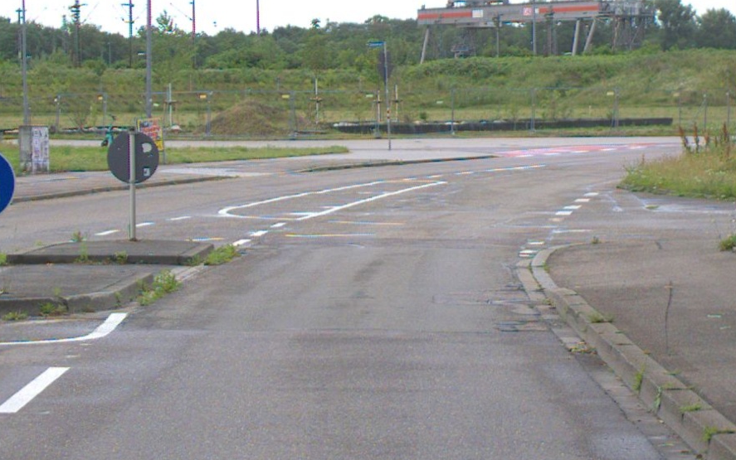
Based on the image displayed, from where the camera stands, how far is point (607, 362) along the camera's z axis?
61.2 ft

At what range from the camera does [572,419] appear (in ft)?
49.1

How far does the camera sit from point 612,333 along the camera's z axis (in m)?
19.6

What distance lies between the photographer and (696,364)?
16826 millimetres

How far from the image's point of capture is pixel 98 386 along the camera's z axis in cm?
1665

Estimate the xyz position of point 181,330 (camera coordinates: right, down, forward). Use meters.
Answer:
(-1.39, 0.74, 21.19)

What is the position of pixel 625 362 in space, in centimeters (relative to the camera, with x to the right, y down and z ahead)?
(164, 84, 1819)

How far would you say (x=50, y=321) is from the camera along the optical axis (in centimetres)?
2203

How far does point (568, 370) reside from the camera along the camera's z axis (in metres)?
18.1

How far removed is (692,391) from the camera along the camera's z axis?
49.7 feet

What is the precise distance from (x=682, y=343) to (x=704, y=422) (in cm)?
473

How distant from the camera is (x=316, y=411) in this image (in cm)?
1517

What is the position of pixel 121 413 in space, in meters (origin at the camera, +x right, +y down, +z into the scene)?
(-1.30, 0.96, 15.00)
